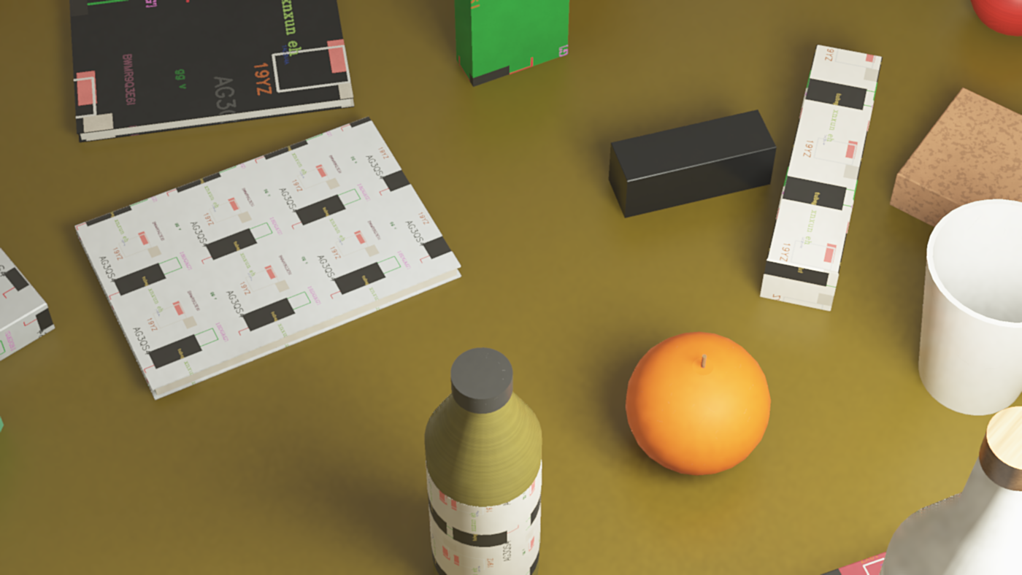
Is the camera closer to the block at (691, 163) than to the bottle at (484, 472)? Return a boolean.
false
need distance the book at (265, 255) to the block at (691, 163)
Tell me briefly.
Approximately 27.2 cm.
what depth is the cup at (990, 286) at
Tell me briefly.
About 114.7 cm.
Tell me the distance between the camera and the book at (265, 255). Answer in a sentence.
I'd estimate 120.0 cm.
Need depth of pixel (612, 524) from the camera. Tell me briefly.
Approximately 110.0 cm.
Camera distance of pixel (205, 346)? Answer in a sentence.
Pixel (205, 346) sits about 115.9 cm away.
